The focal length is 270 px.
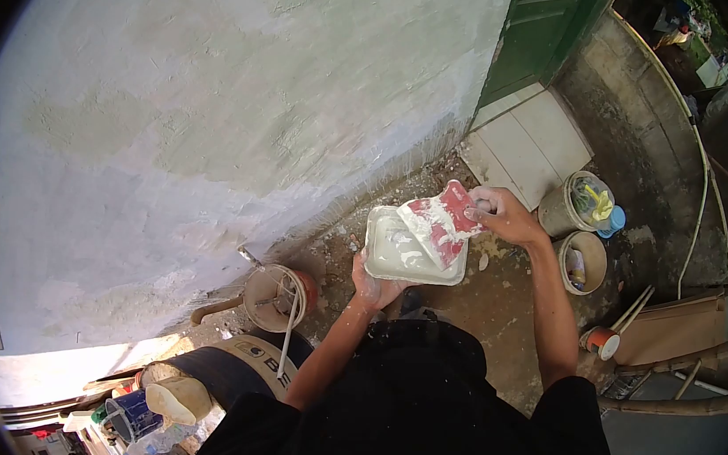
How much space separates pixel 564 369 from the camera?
28.4 cm

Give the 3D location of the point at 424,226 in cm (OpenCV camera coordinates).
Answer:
(9.3, -0.2, 41.2)

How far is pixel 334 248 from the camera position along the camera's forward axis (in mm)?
1558

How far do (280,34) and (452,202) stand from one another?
41.5 cm

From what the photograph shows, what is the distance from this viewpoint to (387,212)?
1.527 ft

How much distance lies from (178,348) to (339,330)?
6.393 ft

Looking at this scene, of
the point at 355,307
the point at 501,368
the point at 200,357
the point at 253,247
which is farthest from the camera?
the point at 501,368

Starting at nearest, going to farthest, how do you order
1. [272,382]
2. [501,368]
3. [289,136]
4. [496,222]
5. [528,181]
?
[496,222]
[289,136]
[272,382]
[501,368]
[528,181]

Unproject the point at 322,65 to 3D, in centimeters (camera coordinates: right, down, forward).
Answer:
(-9.1, -34.5, 49.6)

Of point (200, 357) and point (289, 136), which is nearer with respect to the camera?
point (289, 136)

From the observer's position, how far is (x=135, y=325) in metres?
0.92

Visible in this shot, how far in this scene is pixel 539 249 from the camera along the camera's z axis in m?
0.33

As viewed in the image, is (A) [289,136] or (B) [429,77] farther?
(B) [429,77]

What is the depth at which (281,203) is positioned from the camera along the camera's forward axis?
0.95m

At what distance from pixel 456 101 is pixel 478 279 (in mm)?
956

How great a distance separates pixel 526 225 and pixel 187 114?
0.60 metres

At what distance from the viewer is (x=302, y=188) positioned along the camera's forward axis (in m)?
0.95

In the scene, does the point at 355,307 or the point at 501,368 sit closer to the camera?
the point at 355,307

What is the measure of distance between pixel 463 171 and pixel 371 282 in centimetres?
127.3

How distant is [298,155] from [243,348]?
84.3 cm

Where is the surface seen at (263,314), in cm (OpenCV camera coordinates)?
(-51.8, 43.9, 126.3)

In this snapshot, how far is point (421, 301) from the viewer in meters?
1.40

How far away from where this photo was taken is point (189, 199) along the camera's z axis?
60.7 centimetres
